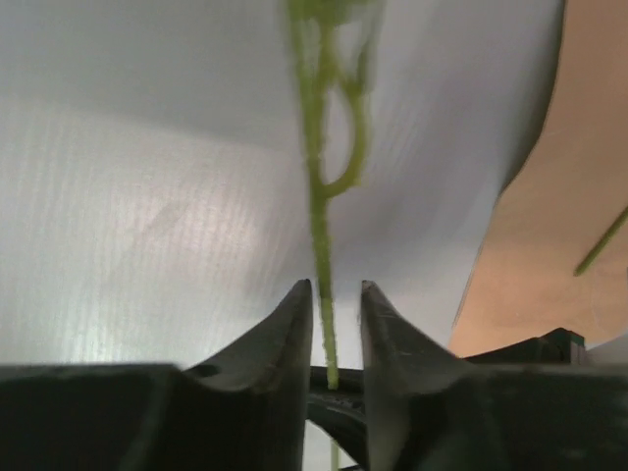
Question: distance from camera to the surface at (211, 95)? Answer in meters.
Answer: 0.158

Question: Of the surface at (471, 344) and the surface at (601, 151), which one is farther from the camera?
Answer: surface at (471, 344)

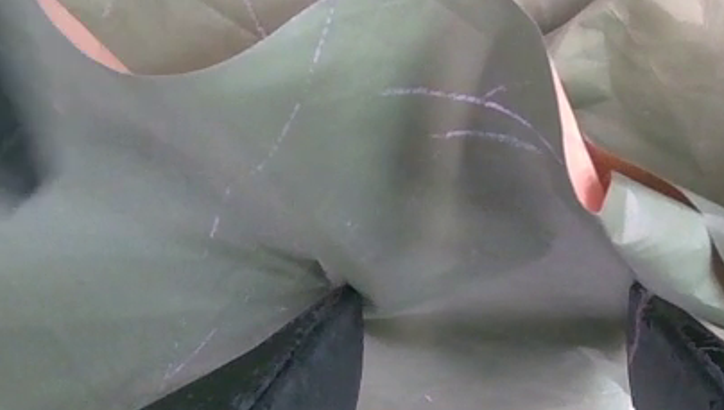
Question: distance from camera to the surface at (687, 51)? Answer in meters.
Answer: 0.112

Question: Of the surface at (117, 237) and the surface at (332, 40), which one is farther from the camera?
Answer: surface at (117, 237)

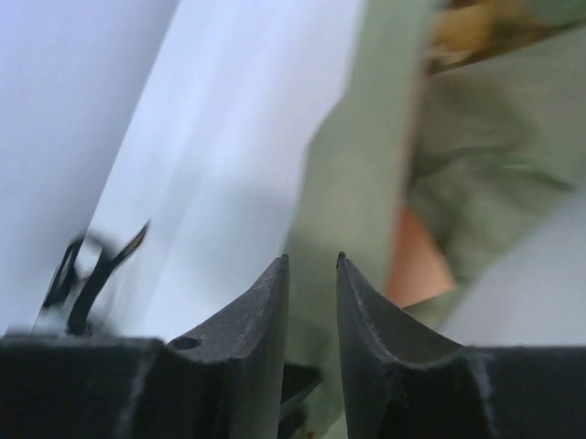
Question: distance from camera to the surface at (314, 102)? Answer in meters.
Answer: 0.403

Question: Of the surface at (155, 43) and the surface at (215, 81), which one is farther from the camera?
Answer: surface at (155, 43)

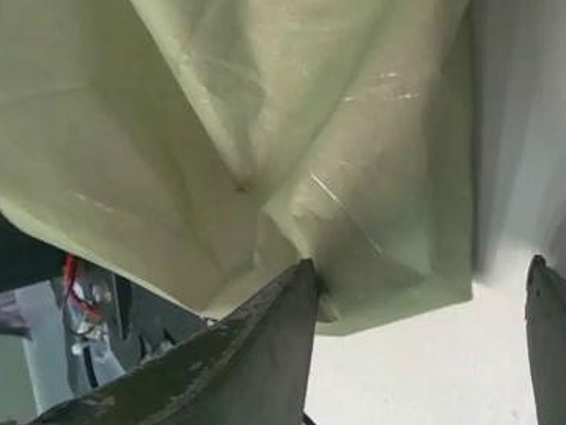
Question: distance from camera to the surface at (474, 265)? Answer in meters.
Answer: 0.162

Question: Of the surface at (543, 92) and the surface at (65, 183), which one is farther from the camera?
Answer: surface at (65, 183)

